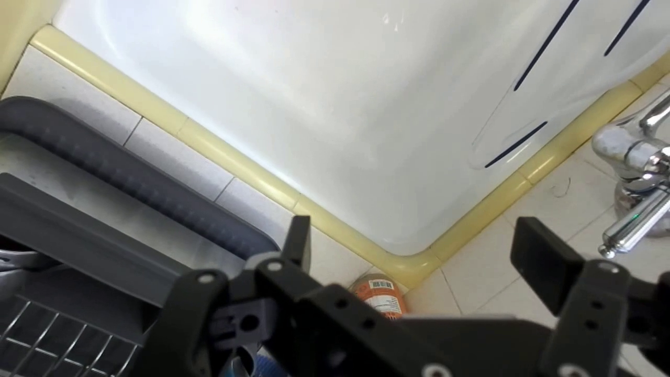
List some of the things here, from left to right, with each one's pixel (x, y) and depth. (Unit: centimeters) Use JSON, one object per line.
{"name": "metal wire rack", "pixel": [36, 340], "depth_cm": 44.9}
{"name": "gray plastic dish rack", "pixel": [96, 299], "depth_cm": 32.8}
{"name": "orange bottle", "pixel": [377, 290], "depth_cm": 48.9}
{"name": "white sink", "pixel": [397, 118], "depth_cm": 58.0}
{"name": "chrome faucet", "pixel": [640, 161], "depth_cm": 28.3}

